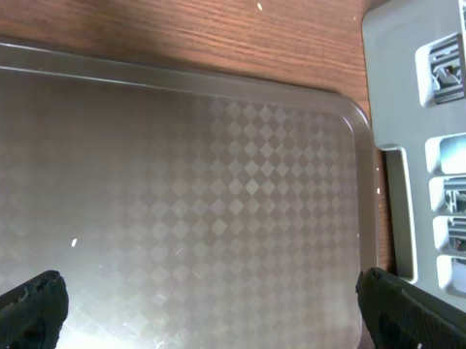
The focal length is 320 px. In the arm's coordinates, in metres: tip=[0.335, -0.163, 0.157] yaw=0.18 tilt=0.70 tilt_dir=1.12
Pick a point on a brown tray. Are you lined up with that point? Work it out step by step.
Brown tray: at (165, 182)
Spot straight below the gripper: (114, 236)
Error right in the image ≈ 0.039 m
Error up in the image ≈ 0.044 m
Image right, in the arm's axes = (cos(yaw), sin(yaw)) = (cos(0.18), sin(0.18)) = (0.984, 0.179)
Image up, in the arm's axes = (-sin(yaw), cos(yaw)) = (-0.179, 0.984)
Move = error right * image right + error up * image up = 0.039 * (0.984, 0.179) + 0.044 * (-0.179, 0.984) = (0.030, 0.050) m
Target = tip + move = (0.335, -0.163) + (0.030, 0.050) = (0.365, -0.113) m
Length of the move = sqrt(0.030^2 + 0.050^2) = 0.058 m
Lined up (within 0.02 m)? 0.058 >= 0.02, so no
